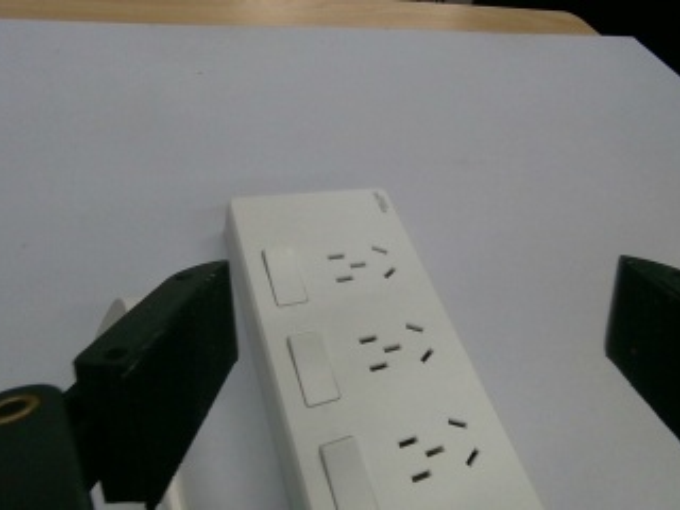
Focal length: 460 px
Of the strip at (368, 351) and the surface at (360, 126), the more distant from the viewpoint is the surface at (360, 126).
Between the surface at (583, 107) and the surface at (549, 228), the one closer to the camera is the surface at (549, 228).
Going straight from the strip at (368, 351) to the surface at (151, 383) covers 13 centimeters.
